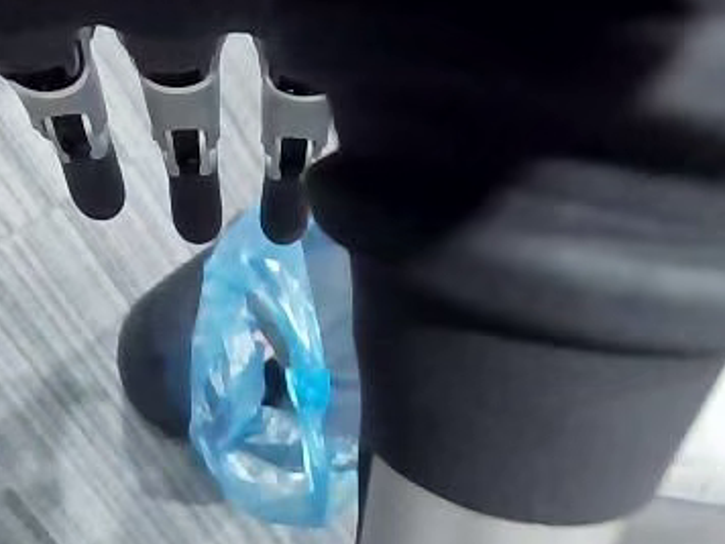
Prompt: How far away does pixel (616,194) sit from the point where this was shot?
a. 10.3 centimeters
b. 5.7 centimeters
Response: b.

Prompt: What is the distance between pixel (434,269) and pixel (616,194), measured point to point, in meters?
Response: 0.017 meters.

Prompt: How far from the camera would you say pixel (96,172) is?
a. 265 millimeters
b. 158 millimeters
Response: b.

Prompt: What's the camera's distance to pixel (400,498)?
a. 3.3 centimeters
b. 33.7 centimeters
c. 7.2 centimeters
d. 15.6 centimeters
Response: c.

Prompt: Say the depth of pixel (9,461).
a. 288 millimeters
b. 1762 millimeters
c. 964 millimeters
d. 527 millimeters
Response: d.

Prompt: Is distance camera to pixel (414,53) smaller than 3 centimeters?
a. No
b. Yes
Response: a.

